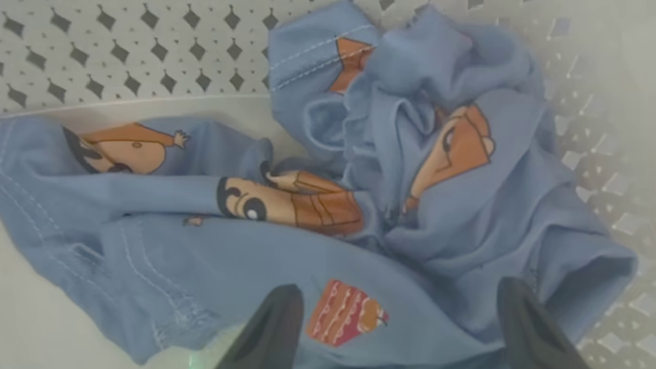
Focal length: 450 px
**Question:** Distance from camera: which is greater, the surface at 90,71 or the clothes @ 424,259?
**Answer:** It would be the surface at 90,71.

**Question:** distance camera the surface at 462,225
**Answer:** 11.5 cm.

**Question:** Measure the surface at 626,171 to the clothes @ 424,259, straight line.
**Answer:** I get 6.5 cm.

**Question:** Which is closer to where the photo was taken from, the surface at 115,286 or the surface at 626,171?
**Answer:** Should be the surface at 626,171.

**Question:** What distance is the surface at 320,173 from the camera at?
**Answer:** It's 16.5 cm away.

